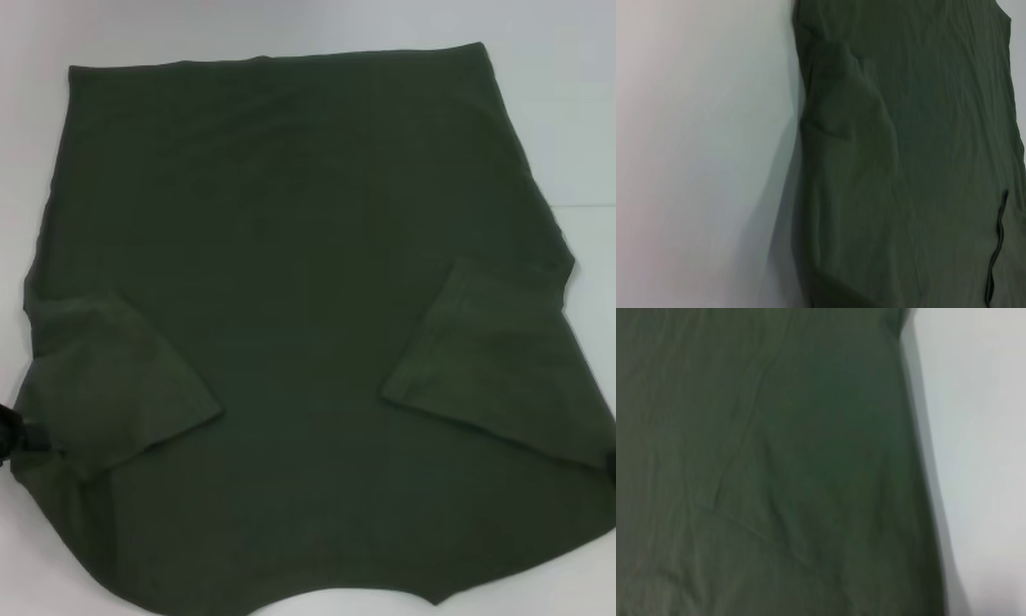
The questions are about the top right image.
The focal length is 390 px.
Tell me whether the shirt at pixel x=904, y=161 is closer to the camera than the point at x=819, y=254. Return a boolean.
False
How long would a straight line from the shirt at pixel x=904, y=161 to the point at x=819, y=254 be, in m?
0.132 m
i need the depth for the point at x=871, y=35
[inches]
12.3 in
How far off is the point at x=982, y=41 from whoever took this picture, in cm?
57.3 cm
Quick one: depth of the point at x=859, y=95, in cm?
25.4 cm
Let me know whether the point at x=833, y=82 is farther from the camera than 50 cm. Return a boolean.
False
